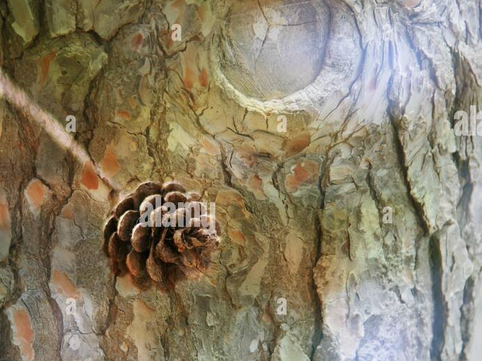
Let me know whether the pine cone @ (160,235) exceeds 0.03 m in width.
yes
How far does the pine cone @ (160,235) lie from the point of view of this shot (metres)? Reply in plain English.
I'd estimate 0.517 m.
